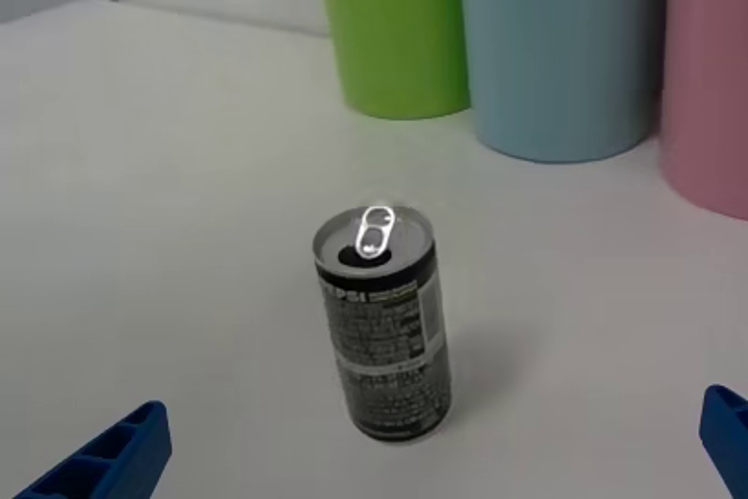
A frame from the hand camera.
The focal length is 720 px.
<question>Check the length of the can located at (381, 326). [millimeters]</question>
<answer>113mm.</answer>
